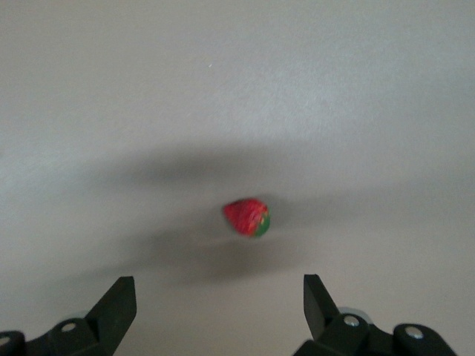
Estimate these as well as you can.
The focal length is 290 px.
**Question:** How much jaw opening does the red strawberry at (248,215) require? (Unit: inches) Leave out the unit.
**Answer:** 1.3

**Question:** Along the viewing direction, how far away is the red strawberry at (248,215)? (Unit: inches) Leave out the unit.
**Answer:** 9.5

